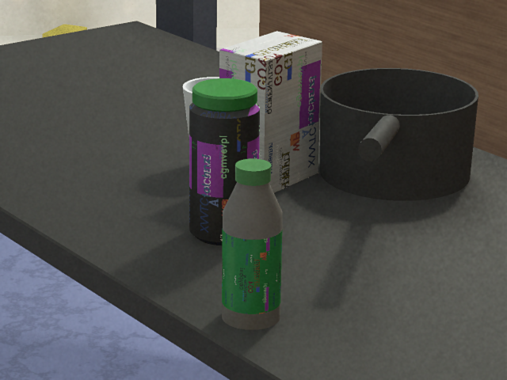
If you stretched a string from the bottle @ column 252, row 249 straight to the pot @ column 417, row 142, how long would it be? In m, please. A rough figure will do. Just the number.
0.3
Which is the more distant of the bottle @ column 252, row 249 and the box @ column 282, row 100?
box
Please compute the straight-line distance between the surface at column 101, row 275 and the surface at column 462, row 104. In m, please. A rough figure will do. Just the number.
0.5
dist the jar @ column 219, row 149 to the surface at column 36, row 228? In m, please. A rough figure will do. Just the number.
0.2
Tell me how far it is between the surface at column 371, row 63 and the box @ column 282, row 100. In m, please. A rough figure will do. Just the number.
0.7
